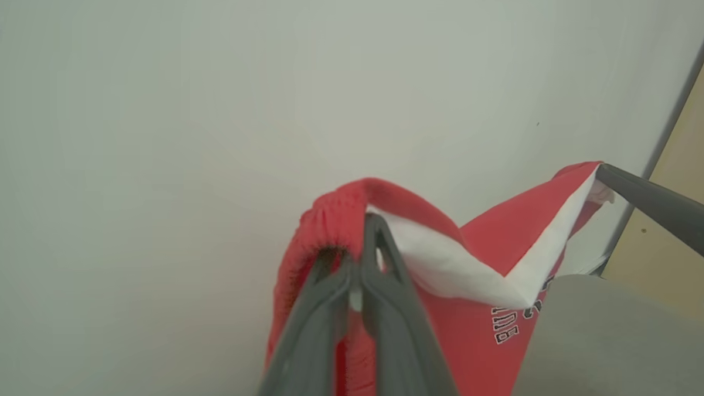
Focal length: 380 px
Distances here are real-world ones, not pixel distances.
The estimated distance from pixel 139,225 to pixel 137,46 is 10 cm.
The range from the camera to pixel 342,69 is 27 cm.
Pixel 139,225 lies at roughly 22 cm from the camera.
